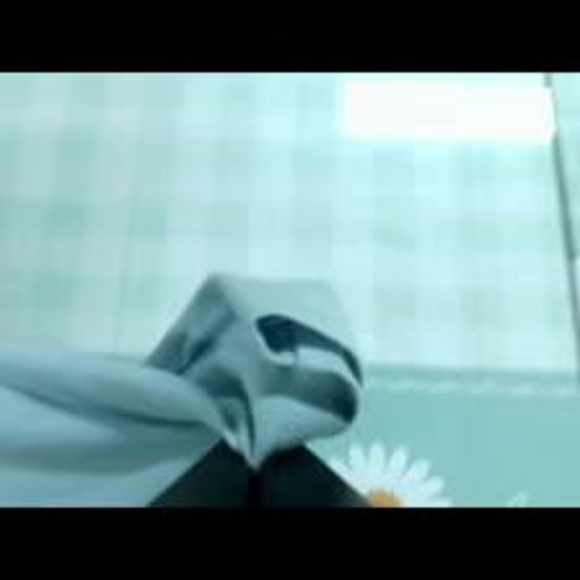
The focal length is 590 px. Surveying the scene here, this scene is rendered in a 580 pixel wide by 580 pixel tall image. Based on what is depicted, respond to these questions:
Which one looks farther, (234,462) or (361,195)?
(361,195)

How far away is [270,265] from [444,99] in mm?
268

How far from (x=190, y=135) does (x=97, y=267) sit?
175mm

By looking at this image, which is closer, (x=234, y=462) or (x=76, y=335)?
(x=234, y=462)

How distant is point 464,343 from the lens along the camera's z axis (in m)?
0.551

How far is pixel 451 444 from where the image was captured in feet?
1.689

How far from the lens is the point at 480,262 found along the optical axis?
580 millimetres

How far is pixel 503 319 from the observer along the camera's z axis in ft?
1.837

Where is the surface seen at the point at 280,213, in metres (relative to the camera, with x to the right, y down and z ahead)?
(0.030, -0.111, 0.604)

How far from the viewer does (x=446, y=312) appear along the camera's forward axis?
0.564 meters

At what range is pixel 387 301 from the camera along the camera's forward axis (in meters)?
0.569

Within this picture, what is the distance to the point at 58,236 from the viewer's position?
60.0 cm

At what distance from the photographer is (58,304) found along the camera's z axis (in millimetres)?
575

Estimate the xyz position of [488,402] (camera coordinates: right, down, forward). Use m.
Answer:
(0.210, 0.071, 0.528)

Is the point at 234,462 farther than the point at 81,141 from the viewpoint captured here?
No

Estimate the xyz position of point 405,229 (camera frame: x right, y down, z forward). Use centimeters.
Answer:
(15.3, -9.3, 59.3)

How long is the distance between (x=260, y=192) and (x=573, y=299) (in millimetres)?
321

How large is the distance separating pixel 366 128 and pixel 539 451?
361 mm

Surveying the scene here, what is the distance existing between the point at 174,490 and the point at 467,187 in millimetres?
554

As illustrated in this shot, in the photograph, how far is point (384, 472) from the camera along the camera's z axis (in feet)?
1.674

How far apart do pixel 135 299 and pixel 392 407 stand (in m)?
0.261
